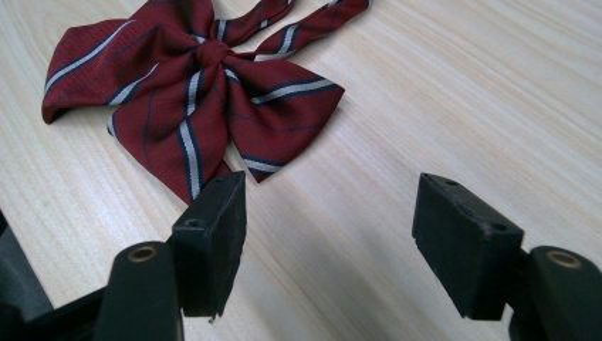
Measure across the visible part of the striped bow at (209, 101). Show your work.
Actual size ≈ 14.4 cm
Opposite edges: (43, 101), (338, 101)
Apparent size = 338 - 43 = 295 px
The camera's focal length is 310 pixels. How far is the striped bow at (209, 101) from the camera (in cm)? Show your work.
Depth = focal length × actual size / apparent size = 310 × 14.4 / 295 = 15.1 cm
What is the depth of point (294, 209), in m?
0.14
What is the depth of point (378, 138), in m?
0.15
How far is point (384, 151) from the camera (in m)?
0.14
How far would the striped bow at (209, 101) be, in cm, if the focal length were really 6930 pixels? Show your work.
Depth = focal length × actual size / apparent size = 6930 × 14.4 / 295 = 338.3 cm
